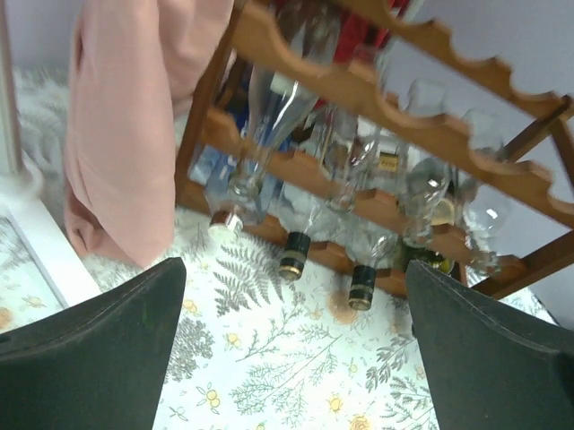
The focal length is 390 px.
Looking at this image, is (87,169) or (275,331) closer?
(87,169)

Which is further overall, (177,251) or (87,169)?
(177,251)

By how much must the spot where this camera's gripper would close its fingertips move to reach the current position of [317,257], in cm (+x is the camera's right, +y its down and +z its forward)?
(3.6, 3.6, 35.7)

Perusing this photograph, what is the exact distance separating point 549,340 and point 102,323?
0.09 meters

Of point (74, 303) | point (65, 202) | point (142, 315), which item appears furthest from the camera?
point (65, 202)

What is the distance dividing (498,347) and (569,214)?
373 millimetres

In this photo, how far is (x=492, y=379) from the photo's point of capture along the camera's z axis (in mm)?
82

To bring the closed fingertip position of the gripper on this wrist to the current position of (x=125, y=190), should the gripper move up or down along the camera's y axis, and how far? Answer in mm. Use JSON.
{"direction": "up", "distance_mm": 38}

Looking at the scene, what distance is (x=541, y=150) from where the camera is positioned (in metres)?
0.66

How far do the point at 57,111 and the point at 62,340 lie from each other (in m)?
0.50

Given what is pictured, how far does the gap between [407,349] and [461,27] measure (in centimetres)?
58.9

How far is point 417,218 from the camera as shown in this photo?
0.42 meters

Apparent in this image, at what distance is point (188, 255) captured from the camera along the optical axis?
1.485 feet

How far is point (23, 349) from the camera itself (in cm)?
6.7

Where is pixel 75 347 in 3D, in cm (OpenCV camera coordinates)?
(-4.2, 2.6, 7.7)

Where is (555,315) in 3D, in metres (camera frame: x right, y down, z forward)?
(0.519, 0.195, 0.713)

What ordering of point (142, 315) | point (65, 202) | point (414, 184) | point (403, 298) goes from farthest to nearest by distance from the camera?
point (403, 298) > point (414, 184) > point (65, 202) > point (142, 315)

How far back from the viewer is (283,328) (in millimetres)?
447

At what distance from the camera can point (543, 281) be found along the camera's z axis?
0.71 metres

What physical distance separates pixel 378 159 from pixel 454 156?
96mm

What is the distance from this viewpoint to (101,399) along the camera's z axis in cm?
8.8

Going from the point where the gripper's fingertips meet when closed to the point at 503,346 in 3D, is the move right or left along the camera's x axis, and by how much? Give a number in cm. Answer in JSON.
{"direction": "right", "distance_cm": 4.1}

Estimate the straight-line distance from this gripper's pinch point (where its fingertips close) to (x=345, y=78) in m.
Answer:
0.21

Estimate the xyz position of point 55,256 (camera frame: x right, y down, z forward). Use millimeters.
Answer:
(-221, 40, 374)

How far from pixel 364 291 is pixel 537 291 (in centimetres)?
47.4

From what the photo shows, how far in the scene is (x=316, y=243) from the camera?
0.50 m

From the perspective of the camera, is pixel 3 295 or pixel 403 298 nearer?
pixel 3 295
